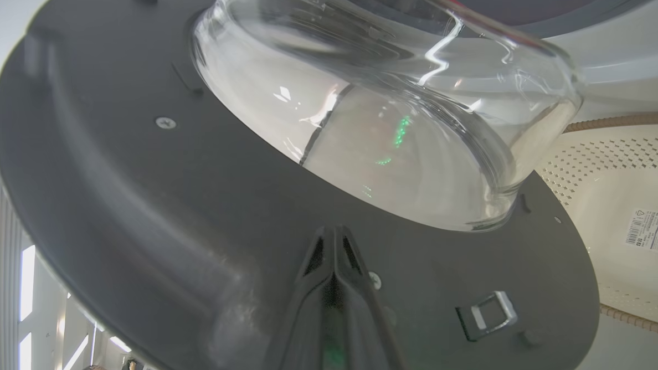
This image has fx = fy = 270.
distance from camera to the spot at [519, 8]:
293 millimetres
Distance (the spot at [550, 168], the spot at [602, 64]):
200 millimetres
lens-to-spot at [615, 6] distance:
227 millimetres
the spot at [614, 295] camera distance:
335 millimetres
the spot at [614, 295] ↔ the spot at [615, 6] distance:
348 millimetres
the spot at [550, 168] camera range:
448 millimetres
depth of the spot at [610, 13]:
237 millimetres
